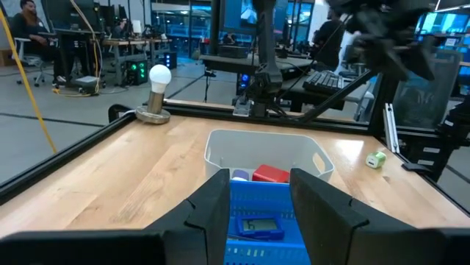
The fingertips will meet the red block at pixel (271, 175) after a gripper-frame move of 4.8 centimetres to the right, 15.0 centimetres down and 26.7 centimetres forward.
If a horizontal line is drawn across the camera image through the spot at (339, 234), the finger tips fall above it.
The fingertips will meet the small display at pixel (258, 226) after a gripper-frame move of 1.9 centimetres to the right, 16.7 centimetres down and 16.0 centimetres forward.
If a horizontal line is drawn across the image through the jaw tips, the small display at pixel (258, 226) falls below it.
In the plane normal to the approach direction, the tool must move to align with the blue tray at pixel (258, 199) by 2.1 centimetres to the right and 14.7 centimetres down.
